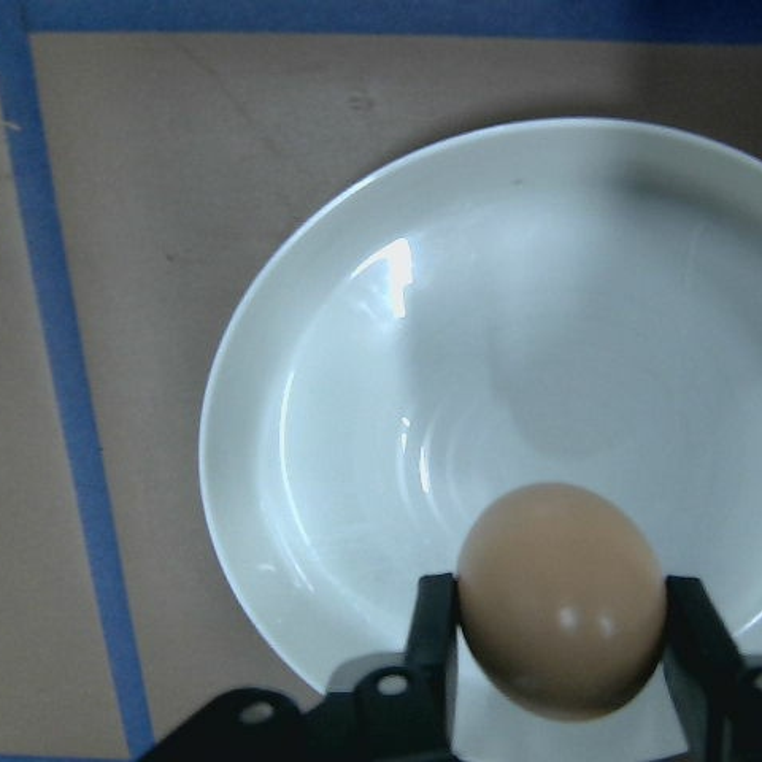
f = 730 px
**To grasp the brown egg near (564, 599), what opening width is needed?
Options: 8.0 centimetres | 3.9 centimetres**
3.9 centimetres

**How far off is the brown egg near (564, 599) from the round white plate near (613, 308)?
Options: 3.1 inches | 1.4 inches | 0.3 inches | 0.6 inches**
3.1 inches

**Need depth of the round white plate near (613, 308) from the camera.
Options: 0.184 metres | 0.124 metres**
0.184 metres

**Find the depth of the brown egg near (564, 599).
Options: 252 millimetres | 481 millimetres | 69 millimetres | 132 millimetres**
132 millimetres

